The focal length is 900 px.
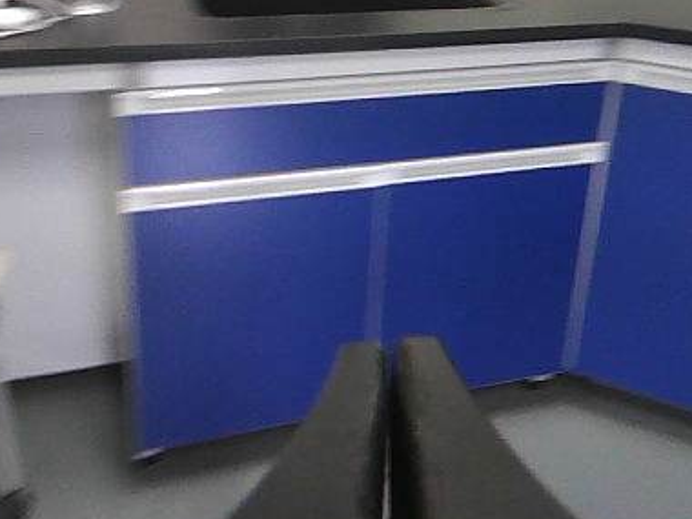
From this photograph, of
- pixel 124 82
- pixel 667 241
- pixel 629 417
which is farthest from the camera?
pixel 629 417

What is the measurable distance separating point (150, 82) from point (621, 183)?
800 millimetres

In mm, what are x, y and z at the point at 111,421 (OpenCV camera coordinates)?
(-429, 296, 1723)

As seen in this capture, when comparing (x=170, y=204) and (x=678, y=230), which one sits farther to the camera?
(x=678, y=230)

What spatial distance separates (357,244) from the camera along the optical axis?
1.474 m

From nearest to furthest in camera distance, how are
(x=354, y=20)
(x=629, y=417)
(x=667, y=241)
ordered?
(x=354, y=20) → (x=667, y=241) → (x=629, y=417)

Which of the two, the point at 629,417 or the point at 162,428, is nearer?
the point at 162,428

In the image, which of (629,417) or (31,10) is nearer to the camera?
(31,10)

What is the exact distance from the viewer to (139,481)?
1583 mm

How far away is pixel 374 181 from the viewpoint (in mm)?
1423

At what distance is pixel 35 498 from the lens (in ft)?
5.107

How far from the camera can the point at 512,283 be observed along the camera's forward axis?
5.232 feet

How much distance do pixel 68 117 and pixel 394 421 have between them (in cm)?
156.6

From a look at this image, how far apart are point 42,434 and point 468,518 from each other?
1.731 metres

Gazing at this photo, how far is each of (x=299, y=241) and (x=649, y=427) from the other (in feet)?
2.528

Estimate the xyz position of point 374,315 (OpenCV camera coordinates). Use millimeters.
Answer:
(49, 96, 1551)

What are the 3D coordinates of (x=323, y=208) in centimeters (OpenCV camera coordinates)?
(-3.6, -8.1, 142.5)

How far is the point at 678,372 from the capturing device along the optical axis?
1.615m

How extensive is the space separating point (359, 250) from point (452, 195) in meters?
0.178

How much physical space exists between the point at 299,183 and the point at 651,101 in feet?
1.927

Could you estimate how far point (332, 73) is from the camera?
4.324 ft

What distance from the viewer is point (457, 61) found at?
135.8 cm

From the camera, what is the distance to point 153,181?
133.3 cm
